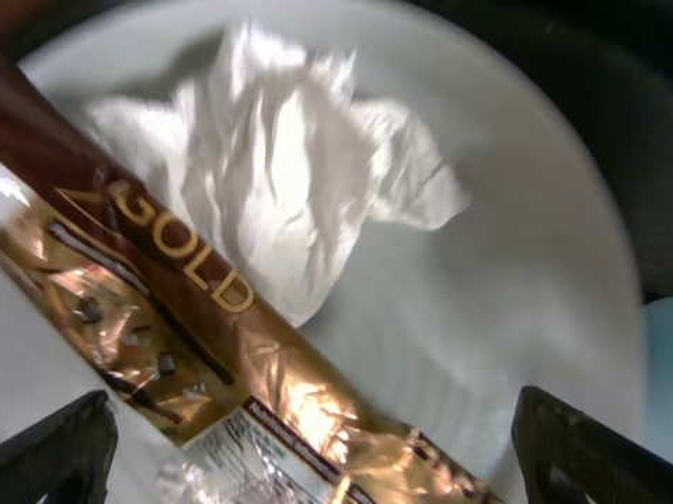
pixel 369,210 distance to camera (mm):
130
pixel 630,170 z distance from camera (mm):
168
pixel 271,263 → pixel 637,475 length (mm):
87
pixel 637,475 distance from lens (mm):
63
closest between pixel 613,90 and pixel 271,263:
pixel 271,263
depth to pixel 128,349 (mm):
84
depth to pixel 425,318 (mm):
138
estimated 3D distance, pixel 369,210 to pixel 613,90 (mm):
106
